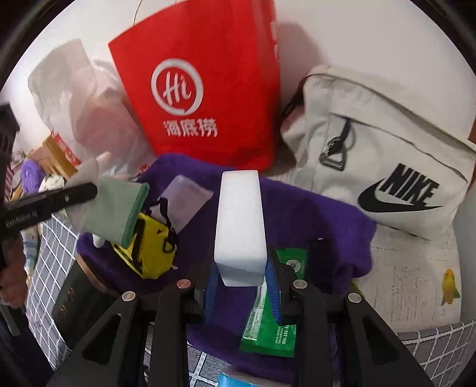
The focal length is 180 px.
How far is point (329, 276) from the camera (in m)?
0.178
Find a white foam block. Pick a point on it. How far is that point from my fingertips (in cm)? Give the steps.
Where the fingertips would meet: at (243, 252), depth ≈ 12.9 cm
White foam block: at (240, 239), depth ≈ 10.5 cm
Forward = object depth - fingertip depth = 10.5 - 12.9 = -2.4 cm
Right of the fingertips ≈ -0.2 cm
Down from the fingertips ≈ -1.5 cm
Distance = √(forward² + right² + down²) = √((-2.4)² + (-0.2)² + (-1.5)²) = 2.8 cm
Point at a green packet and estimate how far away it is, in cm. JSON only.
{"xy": [263, 336], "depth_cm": 14.7}
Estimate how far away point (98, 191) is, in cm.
15.3
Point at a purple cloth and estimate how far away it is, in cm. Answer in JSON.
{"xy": [298, 216], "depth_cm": 22.9}
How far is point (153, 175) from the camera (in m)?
0.291
